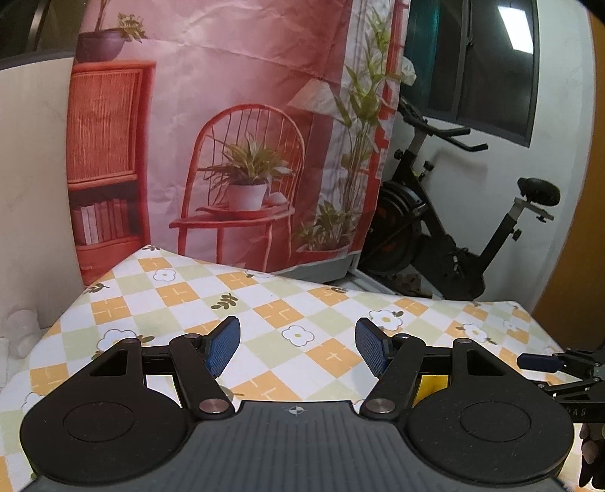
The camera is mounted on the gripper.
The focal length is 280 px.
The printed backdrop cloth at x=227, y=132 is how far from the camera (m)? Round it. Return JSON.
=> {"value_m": 0.73}
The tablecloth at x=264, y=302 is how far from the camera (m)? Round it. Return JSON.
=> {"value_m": 0.44}
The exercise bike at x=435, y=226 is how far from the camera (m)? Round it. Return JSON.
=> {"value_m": 1.22}
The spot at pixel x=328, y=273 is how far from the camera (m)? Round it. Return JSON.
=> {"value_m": 1.33}
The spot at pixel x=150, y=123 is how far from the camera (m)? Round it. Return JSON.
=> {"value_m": 0.57}
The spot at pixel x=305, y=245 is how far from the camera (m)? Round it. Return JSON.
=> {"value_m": 1.15}
